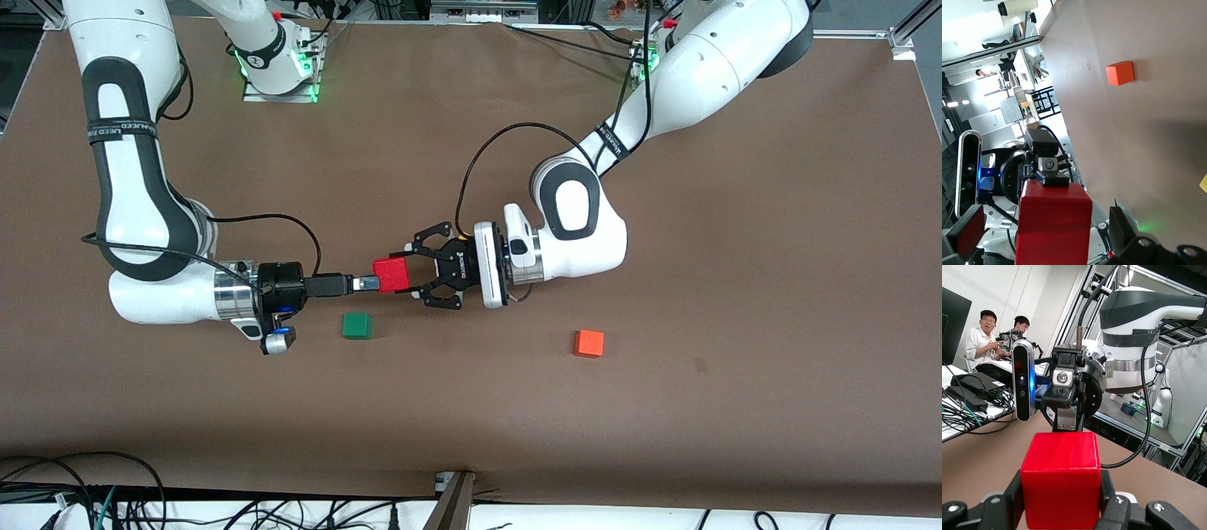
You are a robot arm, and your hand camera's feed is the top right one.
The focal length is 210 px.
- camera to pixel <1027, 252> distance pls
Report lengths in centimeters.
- 14.4 cm
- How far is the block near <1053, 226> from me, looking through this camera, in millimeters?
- 146 mm
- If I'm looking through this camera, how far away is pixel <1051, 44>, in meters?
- 1.127 m
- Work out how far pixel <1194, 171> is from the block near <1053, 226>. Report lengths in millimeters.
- 427 mm
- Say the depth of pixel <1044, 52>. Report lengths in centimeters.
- 132.9 cm
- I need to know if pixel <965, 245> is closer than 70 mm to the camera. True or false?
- false
